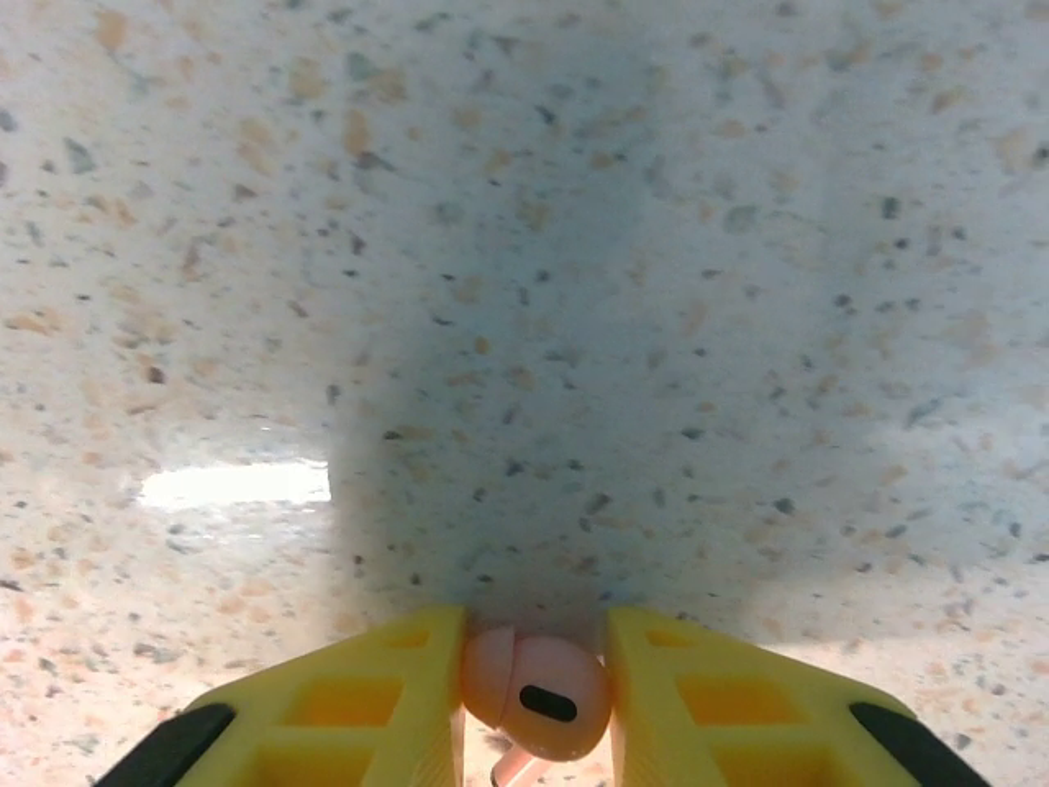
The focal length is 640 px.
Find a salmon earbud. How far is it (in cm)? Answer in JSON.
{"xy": [541, 689], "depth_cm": 8.2}
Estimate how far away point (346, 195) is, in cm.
7.2
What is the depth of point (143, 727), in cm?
9.9
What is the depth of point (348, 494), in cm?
8.5
